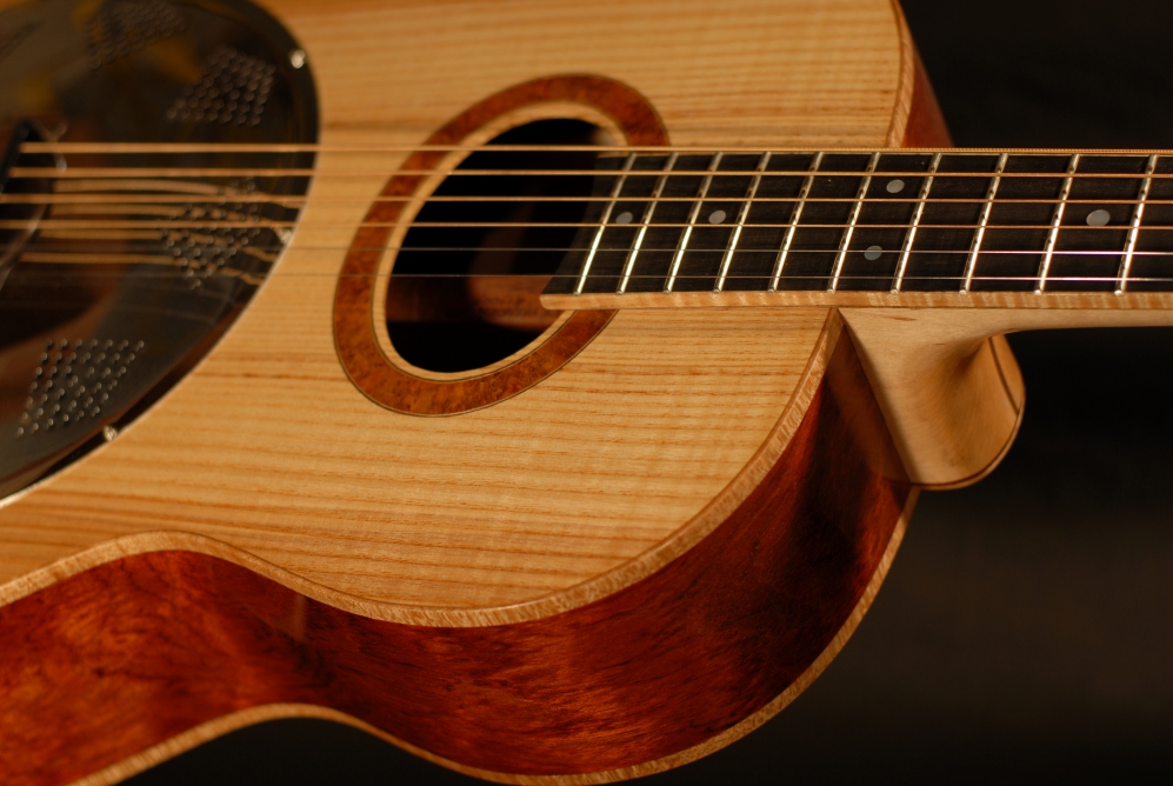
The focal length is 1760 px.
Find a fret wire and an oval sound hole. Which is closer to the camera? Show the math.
Fret wire: at (604, 222), depth ≈ 40.8 cm
Oval sound hole: at (491, 252), depth ≈ 47.1 cm
Comparison: 40.8 < 47.1
Closer to the camera: fret wire
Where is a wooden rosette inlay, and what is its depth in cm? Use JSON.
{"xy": [391, 213], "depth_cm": 44.3}
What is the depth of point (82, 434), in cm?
42.9
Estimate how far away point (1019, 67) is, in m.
0.592
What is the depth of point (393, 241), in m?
0.438
